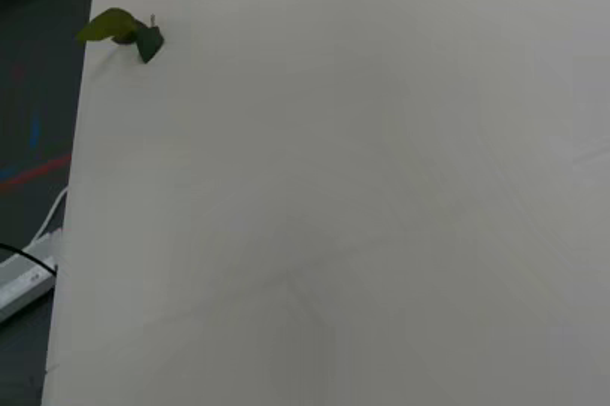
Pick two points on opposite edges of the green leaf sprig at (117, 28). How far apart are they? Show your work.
Real span ≈ 8.4 cm
Opposite edges: (91, 20), (163, 44)
Span in the image = √((163 - 91)² + (44 - 20)²) = 76 px
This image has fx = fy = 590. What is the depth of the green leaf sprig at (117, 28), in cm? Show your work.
Depth = focal length · real span / span in the image = 590 · 8.4 / 76 = 65.2 cm
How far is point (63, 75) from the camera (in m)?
2.248
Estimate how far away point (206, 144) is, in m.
0.548
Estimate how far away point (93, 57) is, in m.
0.710
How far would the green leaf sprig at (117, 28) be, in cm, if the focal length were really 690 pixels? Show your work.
Depth = focal length · real span / span in the image = 690 · 8.4 / 76 = 76.3 cm
